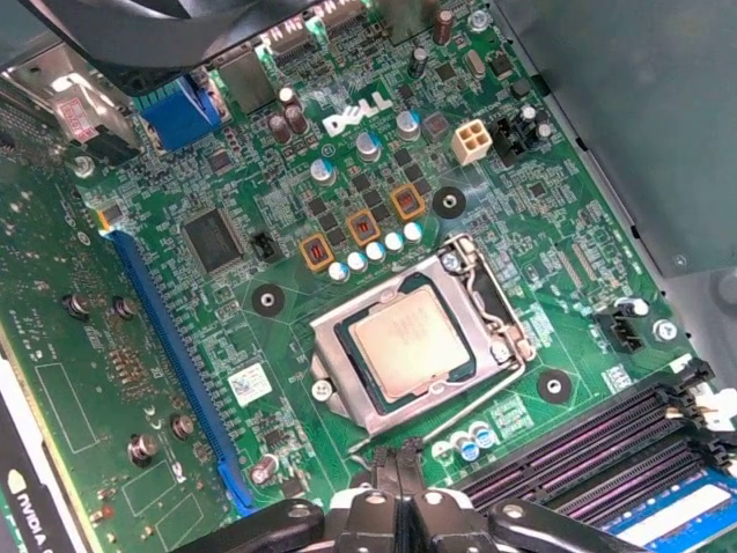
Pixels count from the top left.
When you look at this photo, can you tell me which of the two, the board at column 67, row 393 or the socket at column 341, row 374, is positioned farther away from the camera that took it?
socket
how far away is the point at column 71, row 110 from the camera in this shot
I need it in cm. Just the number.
14.9
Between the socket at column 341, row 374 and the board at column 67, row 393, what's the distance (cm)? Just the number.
8.3
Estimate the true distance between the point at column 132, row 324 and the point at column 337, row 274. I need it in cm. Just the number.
6.7
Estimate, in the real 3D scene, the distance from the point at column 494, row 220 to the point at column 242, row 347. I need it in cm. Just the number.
10.3
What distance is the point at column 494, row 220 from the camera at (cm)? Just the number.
16.7
